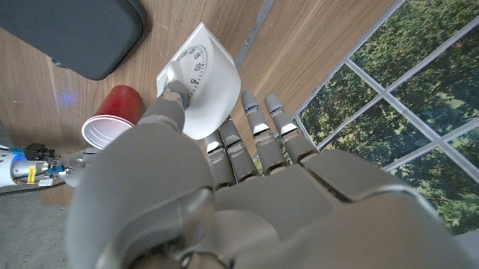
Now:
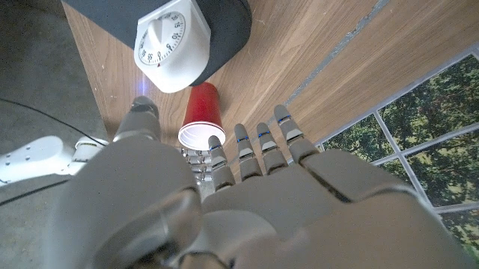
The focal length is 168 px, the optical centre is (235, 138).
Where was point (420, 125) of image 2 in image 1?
[325, 121]
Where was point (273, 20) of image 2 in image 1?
[174, 25]
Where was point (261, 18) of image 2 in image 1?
[163, 23]
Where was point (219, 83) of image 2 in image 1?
[140, 87]
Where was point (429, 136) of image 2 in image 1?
[331, 129]
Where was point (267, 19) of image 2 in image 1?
[168, 23]
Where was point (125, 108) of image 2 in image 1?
[35, 114]
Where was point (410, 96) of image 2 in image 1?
[315, 99]
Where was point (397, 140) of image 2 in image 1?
[312, 136]
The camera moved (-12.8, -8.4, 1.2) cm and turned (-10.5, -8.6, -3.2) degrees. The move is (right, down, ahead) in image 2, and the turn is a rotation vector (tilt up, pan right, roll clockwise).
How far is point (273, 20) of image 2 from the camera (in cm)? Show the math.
Match in image 1: (174, 25)
Lens distortion: small, but non-square pixels can throw off triangulation
Depth ≈ 29.6 cm
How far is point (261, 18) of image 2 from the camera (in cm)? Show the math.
Match in image 1: (163, 23)
Lens distortion: small, but non-square pixels can throw off triangulation
Depth ≈ 29.2 cm
